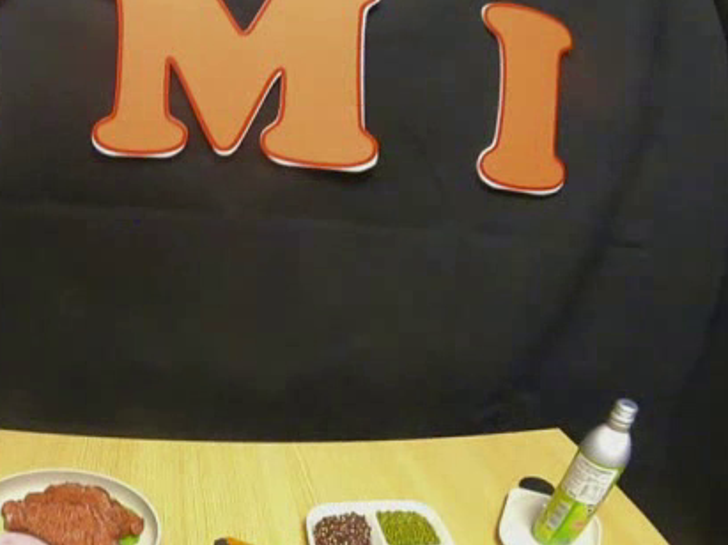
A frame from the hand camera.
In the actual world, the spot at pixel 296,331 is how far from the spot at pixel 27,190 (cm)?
41.0

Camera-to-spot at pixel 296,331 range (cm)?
76.3

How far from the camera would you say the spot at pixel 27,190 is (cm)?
63.1

